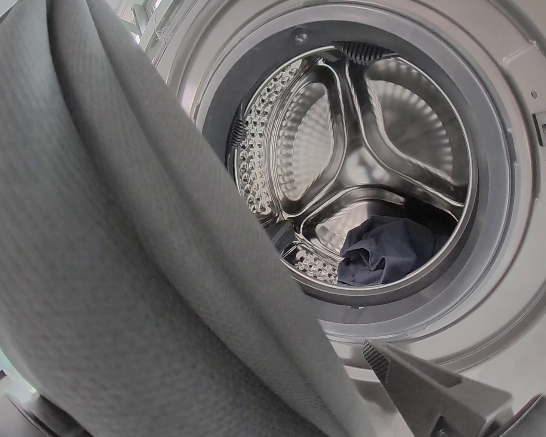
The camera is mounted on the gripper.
- How far off is pixel (375, 81) from pixel (443, 293) (mm)? Just the number.
= 406
- How far off is pixel (336, 301) from pixel (213, 131) (mm)? Just the number.
= 269
- How far off is pixel (402, 145) from pixel (413, 312) (mm)? Just the number.
= 318
- Report the depth value at pixel (402, 145). In mm, please. Just the number.
= 325
- Which object has the greater depth, pixel (375, 81) or pixel (413, 312)?
= pixel (375, 81)
- From this vantage point, how far off is pixel (372, 185) (mm)? Just the number.
= 380
- What's the front-to-back distance from pixel (443, 293) to pixel (336, 301), relative to the camera (mm)? Just the number.
= 124
- Find the distance between pixel (213, 131) and the camera. In mm, please. Just the number.
= 223
